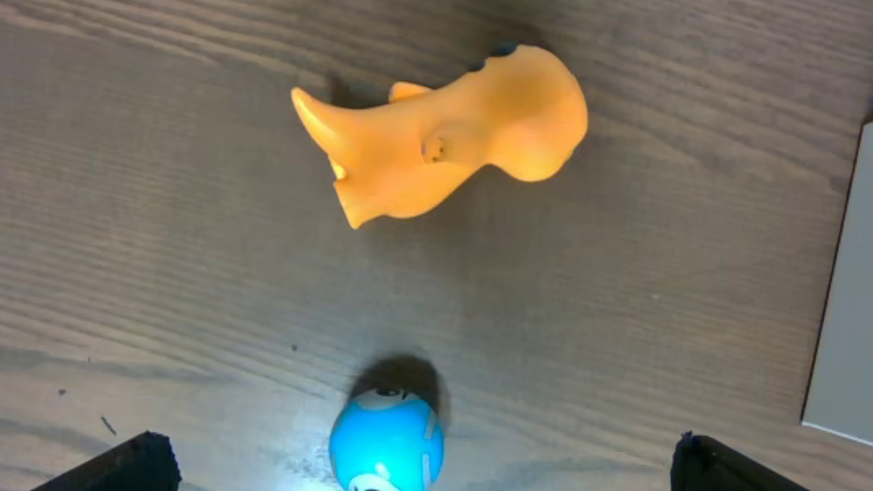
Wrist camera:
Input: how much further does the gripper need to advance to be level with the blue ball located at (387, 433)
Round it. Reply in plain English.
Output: The remaining forward travel before the fingers are even with the blue ball located at (387, 433) is 12 centimetres.
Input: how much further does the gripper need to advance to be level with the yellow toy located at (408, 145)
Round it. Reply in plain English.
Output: The remaining forward travel before the fingers are even with the yellow toy located at (408, 145) is 18 centimetres.
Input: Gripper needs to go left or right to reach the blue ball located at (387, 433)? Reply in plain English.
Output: To center on the blue ball located at (387, 433), the arm must translate left.
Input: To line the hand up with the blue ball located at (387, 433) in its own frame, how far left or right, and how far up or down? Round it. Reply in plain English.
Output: The sideways and vertical offset from the gripper's axis to the blue ball located at (387, 433) is 1 centimetre to the left and 11 centimetres down.
